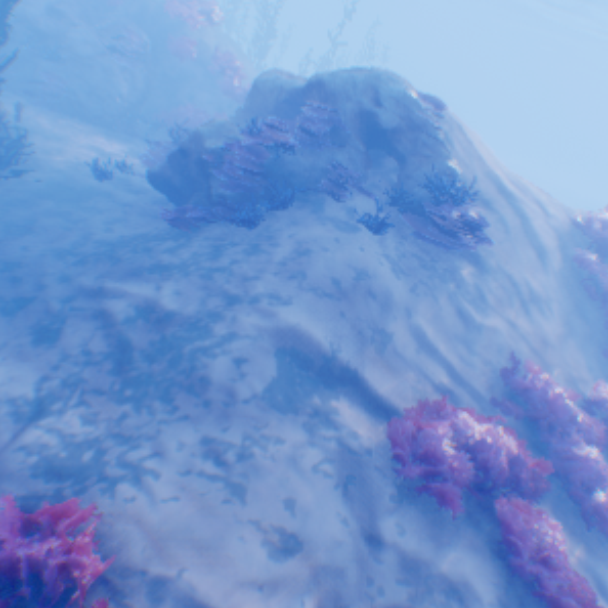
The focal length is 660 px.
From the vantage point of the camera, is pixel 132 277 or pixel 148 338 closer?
pixel 148 338

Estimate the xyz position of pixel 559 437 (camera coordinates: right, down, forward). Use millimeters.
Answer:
(4002, 2032, 10089)

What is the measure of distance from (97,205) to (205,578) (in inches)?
338

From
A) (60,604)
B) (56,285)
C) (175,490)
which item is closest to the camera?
(60,604)

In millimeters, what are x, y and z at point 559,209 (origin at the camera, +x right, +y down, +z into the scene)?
(6049, -2249, 14835)

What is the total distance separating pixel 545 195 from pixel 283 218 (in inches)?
280

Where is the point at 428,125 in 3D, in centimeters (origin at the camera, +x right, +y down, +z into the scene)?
(251, -357, 1261)

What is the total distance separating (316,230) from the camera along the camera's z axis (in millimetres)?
11182

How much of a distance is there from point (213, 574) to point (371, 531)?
181cm

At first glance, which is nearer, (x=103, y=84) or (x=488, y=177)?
(x=488, y=177)

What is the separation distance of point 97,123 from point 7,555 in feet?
52.3

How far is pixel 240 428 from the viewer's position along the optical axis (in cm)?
835

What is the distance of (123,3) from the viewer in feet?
74.1

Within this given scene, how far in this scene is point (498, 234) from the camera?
42.3 ft

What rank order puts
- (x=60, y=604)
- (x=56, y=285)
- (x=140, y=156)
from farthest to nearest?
(x=140, y=156) > (x=56, y=285) > (x=60, y=604)

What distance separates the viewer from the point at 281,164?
12.1 metres

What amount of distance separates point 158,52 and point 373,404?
17.2m

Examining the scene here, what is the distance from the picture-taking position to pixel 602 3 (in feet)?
128

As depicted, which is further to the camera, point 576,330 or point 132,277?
point 576,330

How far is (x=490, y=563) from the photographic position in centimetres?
784

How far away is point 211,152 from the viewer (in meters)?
11.9

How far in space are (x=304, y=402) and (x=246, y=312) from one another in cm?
171

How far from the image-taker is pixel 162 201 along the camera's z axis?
46.9 feet
